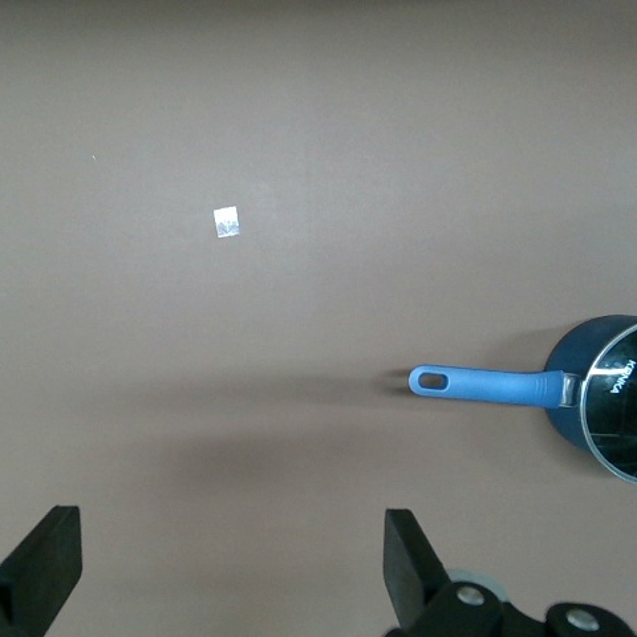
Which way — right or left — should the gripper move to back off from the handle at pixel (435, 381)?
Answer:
Left.
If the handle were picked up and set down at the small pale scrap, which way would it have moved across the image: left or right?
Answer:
Left.
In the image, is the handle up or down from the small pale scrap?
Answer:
Down.
